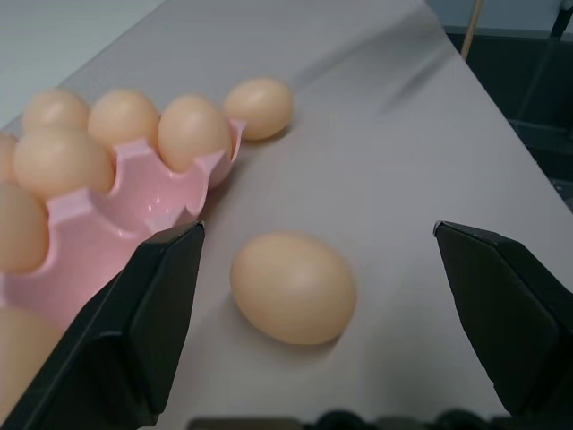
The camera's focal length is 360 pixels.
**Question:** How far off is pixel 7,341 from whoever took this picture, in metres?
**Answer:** 0.09 metres or so.

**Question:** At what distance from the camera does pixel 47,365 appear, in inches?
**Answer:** The camera is 2 inches from pixel 47,365.

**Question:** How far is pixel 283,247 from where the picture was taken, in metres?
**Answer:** 0.12 metres.

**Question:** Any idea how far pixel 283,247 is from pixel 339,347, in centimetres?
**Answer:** My estimate is 4 centimetres.

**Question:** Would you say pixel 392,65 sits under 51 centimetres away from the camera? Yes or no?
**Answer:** Yes

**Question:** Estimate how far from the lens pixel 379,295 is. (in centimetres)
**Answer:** Roughly 14 centimetres from the viewpoint.

